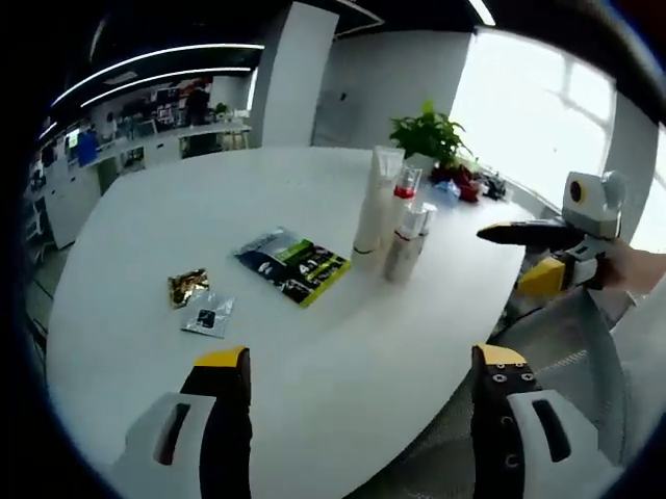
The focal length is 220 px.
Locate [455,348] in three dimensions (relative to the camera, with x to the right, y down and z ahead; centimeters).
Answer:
(13.3, 12.4, 25.3)

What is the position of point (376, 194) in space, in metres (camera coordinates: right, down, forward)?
(0.027, -0.078, 0.275)

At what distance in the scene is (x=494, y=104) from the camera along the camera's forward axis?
145.3cm

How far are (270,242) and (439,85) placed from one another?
253.8 cm

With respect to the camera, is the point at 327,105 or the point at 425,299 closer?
the point at 425,299

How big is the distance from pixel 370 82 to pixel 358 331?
3098mm

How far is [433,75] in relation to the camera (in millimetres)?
1714

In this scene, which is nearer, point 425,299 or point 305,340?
point 305,340

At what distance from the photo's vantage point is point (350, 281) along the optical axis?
0.321 meters

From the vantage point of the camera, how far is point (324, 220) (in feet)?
1.476

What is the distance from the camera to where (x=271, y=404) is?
15.9 cm

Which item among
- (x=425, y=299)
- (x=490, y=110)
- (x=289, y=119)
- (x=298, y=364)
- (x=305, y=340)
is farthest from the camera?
(x=289, y=119)

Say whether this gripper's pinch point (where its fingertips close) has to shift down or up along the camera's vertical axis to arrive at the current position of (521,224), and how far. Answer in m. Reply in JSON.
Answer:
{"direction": "up", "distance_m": 0.090}

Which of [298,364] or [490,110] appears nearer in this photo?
[298,364]

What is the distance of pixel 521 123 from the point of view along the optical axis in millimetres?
1352

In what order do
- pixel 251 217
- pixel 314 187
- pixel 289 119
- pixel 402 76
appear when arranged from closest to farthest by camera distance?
pixel 251 217, pixel 314 187, pixel 402 76, pixel 289 119

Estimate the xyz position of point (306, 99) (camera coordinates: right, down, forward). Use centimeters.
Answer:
(-61.7, -198.2, 221.9)

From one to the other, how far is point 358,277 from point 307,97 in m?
2.835

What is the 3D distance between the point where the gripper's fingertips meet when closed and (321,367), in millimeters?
109

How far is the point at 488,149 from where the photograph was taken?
171.3cm

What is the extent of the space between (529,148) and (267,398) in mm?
2430

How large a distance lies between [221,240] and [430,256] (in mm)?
396

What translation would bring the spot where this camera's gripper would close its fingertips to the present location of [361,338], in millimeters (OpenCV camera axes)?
(10, 46, 122)

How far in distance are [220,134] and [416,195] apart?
315.9 centimetres

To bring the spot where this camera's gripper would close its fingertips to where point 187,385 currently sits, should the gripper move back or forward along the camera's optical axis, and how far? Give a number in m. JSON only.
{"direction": "back", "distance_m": 0.065}

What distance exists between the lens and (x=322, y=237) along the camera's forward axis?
39.9cm

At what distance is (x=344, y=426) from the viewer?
0.517 feet
